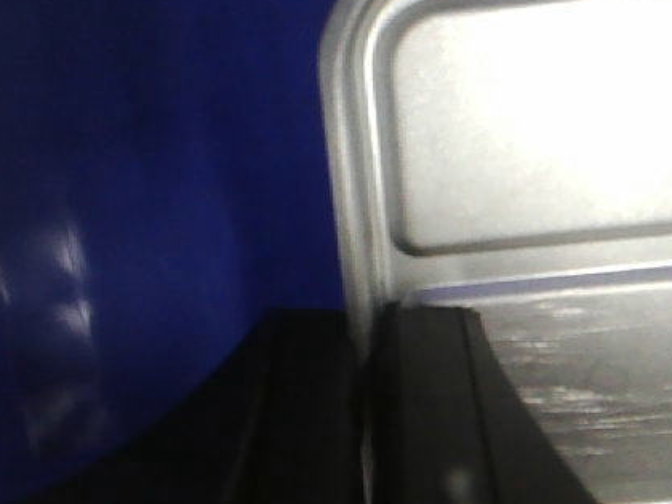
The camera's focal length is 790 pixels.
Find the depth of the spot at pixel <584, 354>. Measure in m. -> 0.132 m
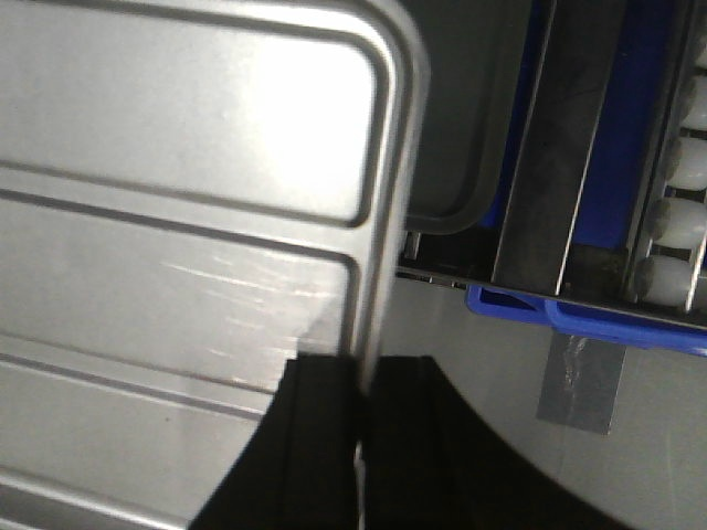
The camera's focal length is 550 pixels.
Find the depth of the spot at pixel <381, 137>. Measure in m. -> 0.120 m
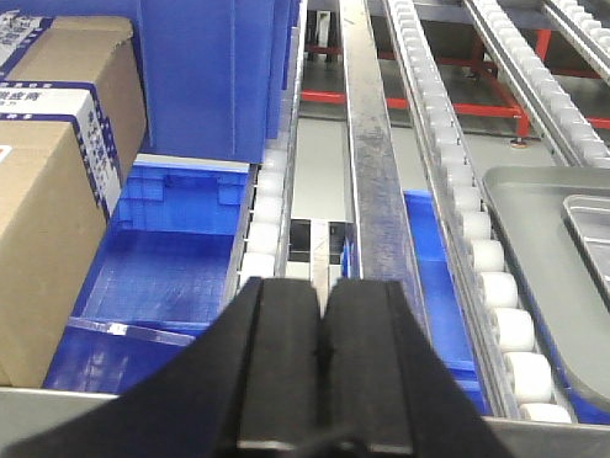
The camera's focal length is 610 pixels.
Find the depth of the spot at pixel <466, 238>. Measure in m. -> 0.465 m
